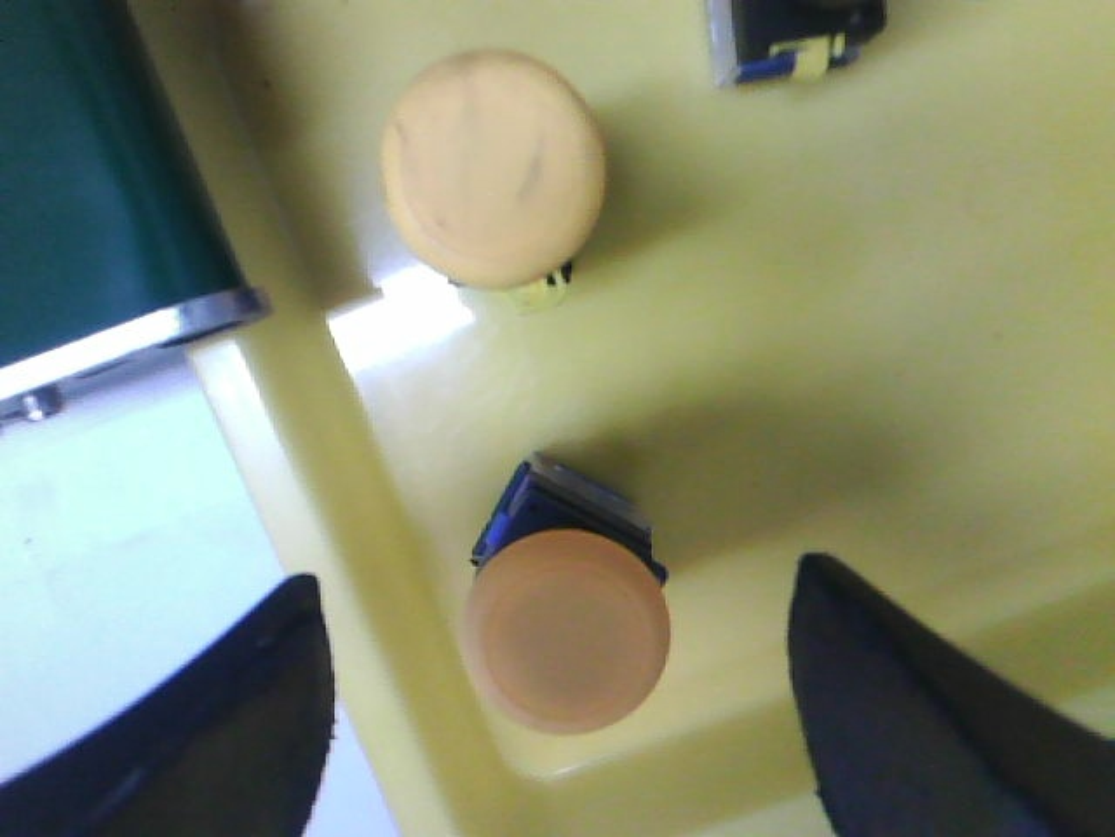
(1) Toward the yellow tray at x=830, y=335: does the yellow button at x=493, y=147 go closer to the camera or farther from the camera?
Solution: Farther
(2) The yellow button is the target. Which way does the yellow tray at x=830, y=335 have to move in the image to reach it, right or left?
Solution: Left
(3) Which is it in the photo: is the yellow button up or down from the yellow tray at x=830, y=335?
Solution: Up
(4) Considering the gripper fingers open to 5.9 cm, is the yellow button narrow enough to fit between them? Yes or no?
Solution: Yes
